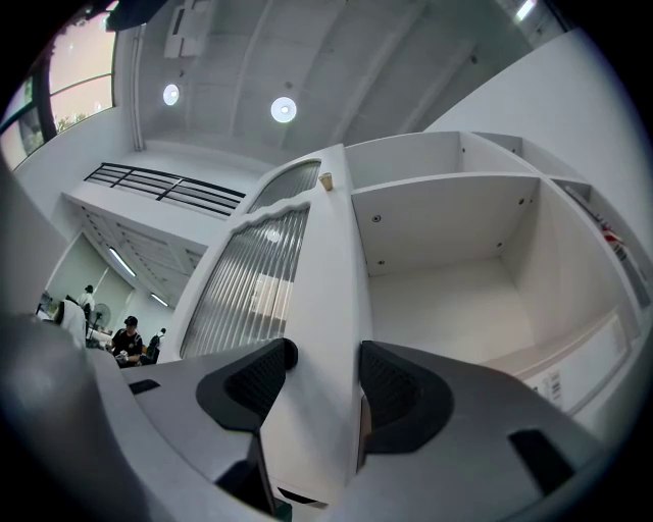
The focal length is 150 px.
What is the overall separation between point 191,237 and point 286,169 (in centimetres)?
179.7

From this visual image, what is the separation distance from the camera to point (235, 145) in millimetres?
3055

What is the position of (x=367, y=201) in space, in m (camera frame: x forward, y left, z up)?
(0.228, -0.073, 0.101)

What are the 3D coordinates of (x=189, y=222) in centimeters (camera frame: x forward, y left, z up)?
(153.5, 164.8, 52.6)

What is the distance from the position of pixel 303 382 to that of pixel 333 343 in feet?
0.12

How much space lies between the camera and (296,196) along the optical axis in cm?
24.3

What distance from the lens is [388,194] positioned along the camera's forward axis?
0.21 meters

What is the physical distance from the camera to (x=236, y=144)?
3070 millimetres

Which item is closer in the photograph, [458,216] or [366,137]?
[458,216]

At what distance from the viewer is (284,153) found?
3.55 metres

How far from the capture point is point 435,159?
383 mm

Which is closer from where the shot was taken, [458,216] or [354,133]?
[458,216]

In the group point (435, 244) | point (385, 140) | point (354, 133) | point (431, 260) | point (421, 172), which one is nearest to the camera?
point (435, 244)

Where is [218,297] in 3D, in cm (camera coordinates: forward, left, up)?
(19.1, 14.5, -4.5)

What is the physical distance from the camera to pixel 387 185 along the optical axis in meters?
0.21

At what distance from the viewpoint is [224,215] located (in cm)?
212.0

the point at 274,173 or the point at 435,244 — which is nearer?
the point at 435,244

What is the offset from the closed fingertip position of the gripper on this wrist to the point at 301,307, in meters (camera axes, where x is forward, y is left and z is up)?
(0.014, 0.009, 0.019)

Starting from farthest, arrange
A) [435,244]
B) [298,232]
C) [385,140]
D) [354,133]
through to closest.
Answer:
[354,133], [385,140], [435,244], [298,232]

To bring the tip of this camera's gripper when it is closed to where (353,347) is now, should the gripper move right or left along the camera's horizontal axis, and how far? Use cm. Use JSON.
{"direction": "right", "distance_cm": 2.9}

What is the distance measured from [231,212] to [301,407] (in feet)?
8.87

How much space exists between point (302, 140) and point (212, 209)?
299.0 centimetres

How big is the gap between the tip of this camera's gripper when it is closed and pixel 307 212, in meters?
0.16

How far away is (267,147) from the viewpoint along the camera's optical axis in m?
3.41

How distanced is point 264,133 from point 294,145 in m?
0.84

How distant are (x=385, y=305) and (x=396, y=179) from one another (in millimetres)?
427

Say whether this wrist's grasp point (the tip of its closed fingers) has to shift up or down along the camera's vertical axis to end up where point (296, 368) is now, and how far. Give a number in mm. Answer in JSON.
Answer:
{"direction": "down", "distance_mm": 23}
